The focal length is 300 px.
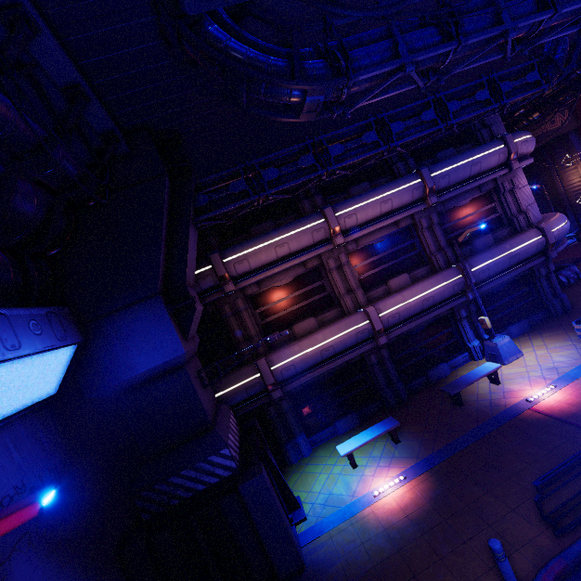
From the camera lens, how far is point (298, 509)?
9.86 metres

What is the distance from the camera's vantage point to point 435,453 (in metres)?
9.81

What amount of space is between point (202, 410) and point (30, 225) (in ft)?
20.3

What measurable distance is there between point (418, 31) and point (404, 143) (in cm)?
551

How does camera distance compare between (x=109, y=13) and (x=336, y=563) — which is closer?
(x=109, y=13)

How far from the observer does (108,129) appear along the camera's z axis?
692 centimetres

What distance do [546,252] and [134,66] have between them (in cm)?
1805

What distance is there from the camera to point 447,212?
15.0 metres

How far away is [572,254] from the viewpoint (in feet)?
77.9

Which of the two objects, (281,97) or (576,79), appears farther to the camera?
(576,79)

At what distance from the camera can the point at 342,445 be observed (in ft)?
36.5

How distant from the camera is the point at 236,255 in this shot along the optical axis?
39.1 ft

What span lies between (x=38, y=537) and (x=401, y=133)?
14583 mm

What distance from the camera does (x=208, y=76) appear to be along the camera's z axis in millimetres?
7476

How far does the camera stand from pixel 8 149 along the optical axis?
5146mm

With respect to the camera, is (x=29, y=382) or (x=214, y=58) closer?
(x=214, y=58)

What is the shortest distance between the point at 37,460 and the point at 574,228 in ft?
137

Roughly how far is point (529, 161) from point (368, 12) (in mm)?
14919

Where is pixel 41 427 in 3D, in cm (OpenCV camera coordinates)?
(-558, 306, 662)

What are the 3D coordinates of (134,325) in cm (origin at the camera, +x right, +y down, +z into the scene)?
(-421, 93, 796)

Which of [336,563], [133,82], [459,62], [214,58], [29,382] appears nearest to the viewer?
[214,58]

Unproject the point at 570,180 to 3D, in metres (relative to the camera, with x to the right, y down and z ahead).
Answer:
(25.92, -10.20, 27.67)

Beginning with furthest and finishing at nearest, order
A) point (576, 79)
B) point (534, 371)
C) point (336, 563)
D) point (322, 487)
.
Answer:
point (576, 79)
point (534, 371)
point (322, 487)
point (336, 563)
